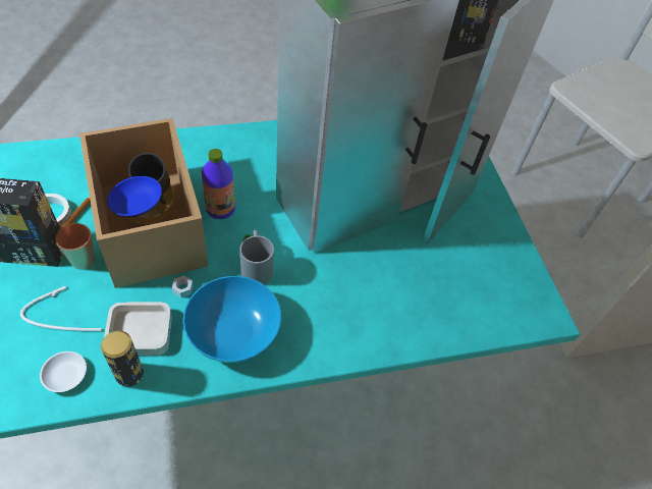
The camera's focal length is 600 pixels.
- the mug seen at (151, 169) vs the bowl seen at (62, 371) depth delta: 0.23 meters
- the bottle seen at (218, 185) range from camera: 1.31 meters
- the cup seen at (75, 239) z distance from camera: 1.29 meters
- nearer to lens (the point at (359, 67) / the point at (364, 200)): the point at (359, 67)
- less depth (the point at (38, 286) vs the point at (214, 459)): the point at (38, 286)
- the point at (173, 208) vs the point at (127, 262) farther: the point at (173, 208)
